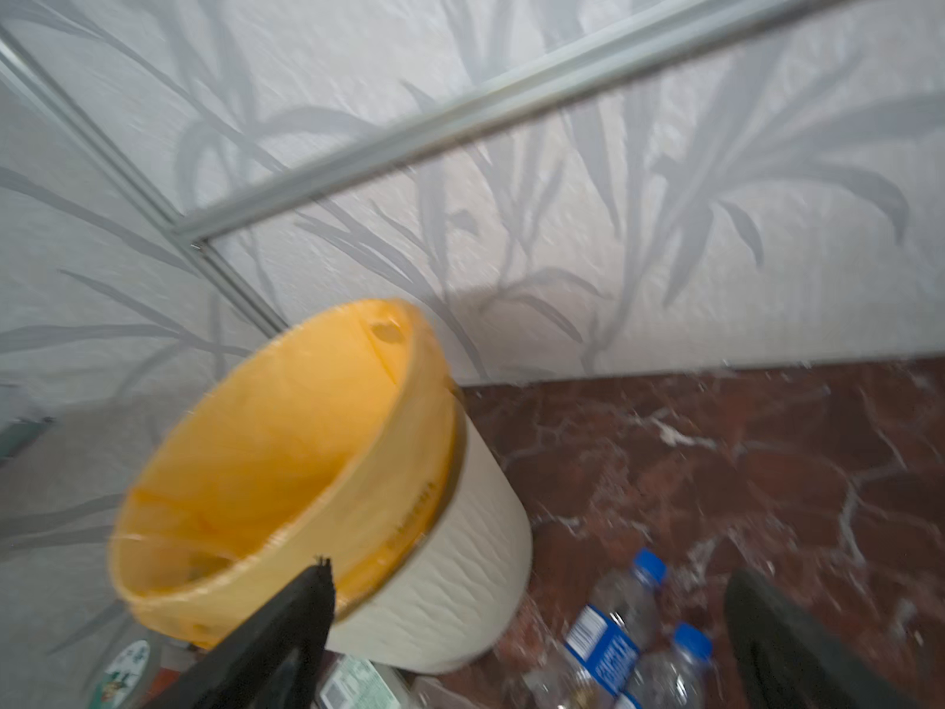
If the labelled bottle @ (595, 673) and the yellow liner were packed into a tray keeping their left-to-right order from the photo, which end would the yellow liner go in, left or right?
left
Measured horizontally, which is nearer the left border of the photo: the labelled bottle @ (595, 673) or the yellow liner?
the yellow liner
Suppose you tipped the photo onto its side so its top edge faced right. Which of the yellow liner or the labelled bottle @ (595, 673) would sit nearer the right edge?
the yellow liner
